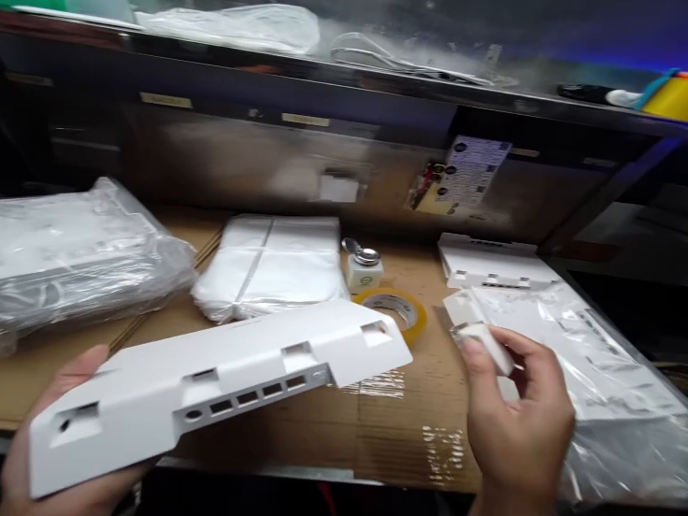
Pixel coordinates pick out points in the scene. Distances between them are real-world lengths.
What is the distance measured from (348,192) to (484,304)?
345 millimetres

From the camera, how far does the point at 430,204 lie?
578mm

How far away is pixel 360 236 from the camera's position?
626mm

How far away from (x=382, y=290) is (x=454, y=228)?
33.3 cm

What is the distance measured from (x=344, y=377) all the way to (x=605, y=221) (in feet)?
2.93

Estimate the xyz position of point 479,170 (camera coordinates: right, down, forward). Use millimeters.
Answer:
(246, -210, 502)

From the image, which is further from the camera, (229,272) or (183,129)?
(183,129)

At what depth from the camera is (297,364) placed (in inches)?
8.65

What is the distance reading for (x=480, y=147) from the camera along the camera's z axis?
469 mm

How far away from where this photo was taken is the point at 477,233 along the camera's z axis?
0.66m

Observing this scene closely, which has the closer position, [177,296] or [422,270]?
[177,296]

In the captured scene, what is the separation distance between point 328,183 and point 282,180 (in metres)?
0.21

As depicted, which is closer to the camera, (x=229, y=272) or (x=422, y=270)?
(x=229, y=272)

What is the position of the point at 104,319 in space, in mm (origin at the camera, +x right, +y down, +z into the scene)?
(-312, 104, 407)

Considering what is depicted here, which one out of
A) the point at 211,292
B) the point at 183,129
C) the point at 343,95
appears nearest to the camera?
the point at 211,292

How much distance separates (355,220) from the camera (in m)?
0.64

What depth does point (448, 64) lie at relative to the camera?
0.39 metres

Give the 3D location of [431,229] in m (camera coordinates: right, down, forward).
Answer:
(0.202, -0.088, 0.659)

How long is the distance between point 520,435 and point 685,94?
507mm

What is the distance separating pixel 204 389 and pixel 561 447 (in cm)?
23.1

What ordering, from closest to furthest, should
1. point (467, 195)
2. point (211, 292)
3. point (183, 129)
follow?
point (211, 292) → point (467, 195) → point (183, 129)

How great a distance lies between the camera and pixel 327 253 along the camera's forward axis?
20.93 inches

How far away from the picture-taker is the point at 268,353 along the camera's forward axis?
0.22m
